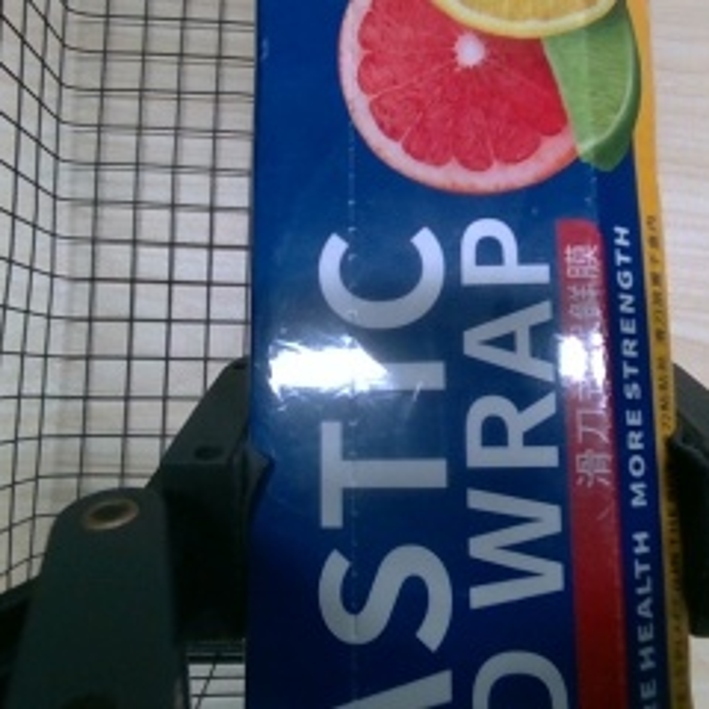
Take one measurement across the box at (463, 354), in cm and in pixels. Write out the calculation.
True span ≈ 5.0 cm
Edges: (255, 354), (666, 354)
Span in pixels = 666 − 255 = 411 px
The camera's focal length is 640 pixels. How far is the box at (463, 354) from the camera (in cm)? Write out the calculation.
Distance from the camera = focal length × true span ÷ span in pixels = 640 × 5.0 ÷ 411 = 7.8 cm
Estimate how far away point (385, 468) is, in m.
0.075
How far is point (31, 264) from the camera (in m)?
0.210
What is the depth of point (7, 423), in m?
0.206
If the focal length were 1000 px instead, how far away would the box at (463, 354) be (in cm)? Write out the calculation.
Distance from the camera = focal length × true span ÷ span in pixels = 1000 × 5.0 ÷ 411 = 12.2 cm
